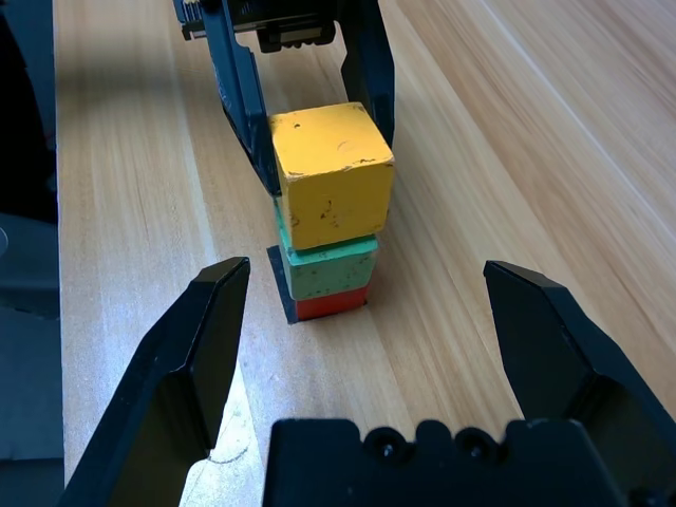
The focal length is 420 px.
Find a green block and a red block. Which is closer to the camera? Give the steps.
Green block: pixel (329, 266), depth ≈ 19.0 cm
Red block: pixel (333, 302), depth ≈ 22.7 cm
Comparison: 19.0 < 22.7
Answer: green block
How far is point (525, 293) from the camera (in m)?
0.107
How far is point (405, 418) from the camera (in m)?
0.215
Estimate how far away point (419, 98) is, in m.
0.333
